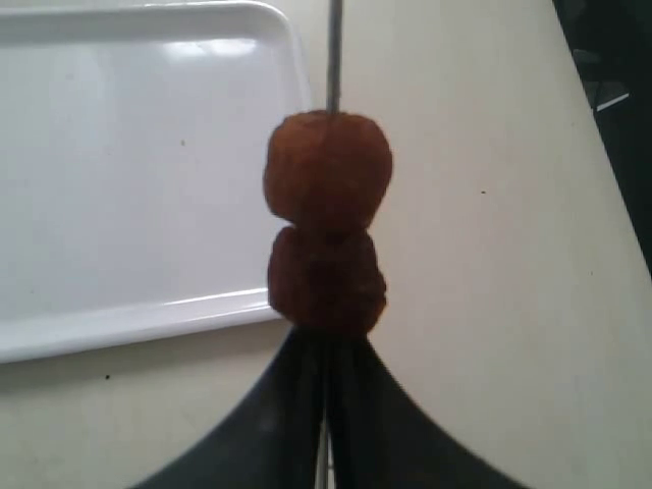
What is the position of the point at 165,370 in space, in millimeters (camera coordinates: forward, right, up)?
(237, -74, -70)

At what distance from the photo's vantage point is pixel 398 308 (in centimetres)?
26.2

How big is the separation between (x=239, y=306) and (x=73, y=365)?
7.9 centimetres

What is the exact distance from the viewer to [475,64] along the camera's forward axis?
32.5 cm

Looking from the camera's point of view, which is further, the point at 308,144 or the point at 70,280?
the point at 70,280

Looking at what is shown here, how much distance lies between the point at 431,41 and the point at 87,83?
0.692 ft

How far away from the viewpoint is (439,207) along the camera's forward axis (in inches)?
11.26

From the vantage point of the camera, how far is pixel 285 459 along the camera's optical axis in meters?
0.064

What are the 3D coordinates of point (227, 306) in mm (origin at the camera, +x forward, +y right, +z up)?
(245, -47, -41)

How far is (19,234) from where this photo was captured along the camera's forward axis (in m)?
0.249

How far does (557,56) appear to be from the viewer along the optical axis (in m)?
0.337

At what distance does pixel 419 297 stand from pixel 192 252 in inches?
4.76

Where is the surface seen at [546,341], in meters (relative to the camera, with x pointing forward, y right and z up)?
(0.266, 0.117, -0.063)

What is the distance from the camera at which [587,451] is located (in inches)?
9.80

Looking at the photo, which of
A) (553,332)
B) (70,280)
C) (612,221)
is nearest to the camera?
(70,280)

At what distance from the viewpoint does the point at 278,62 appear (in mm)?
304

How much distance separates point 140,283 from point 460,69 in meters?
0.232

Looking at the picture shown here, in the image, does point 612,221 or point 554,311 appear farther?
point 612,221

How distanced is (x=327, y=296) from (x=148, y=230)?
0.184 metres

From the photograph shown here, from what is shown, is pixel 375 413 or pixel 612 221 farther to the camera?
pixel 612 221

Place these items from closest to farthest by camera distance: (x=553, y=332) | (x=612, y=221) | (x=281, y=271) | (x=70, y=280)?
(x=281, y=271)
(x=70, y=280)
(x=553, y=332)
(x=612, y=221)

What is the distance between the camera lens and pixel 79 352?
0.235 m

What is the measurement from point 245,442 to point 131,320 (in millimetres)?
189
